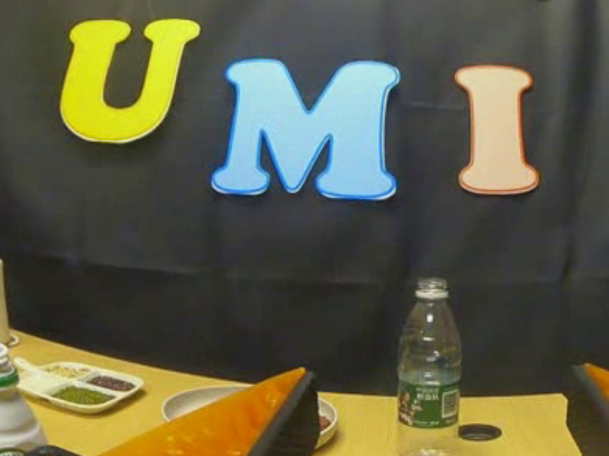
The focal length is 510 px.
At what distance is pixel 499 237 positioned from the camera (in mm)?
896

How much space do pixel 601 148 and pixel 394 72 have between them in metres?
0.451

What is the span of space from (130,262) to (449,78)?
76.7 centimetres

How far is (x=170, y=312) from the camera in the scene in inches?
38.30

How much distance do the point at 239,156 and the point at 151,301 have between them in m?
0.368

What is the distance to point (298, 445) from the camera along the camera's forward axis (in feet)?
0.429

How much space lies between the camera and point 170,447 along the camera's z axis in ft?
0.356

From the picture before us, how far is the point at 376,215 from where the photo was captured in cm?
93.2

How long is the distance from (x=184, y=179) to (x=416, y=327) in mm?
672

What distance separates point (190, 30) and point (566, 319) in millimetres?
1047

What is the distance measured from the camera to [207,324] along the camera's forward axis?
0.960 metres

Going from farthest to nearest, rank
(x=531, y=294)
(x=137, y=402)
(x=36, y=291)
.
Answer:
(x=36, y=291) → (x=531, y=294) → (x=137, y=402)

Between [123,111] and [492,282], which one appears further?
[123,111]

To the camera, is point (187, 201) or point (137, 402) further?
point (187, 201)

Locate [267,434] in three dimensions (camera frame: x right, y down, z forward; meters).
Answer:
(-0.012, 0.057, 0.115)

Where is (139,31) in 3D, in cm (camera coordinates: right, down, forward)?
(-41.5, -49.6, 107.4)

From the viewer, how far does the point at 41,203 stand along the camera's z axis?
1042 mm

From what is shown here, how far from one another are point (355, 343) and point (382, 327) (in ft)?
0.195

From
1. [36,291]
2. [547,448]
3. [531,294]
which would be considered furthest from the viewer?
[36,291]

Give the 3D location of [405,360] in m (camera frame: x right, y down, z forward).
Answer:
(0.088, 0.143, 0.459)

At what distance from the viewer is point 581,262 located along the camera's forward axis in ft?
2.816

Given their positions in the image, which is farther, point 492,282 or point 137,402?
point 492,282

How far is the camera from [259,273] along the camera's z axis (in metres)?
0.953
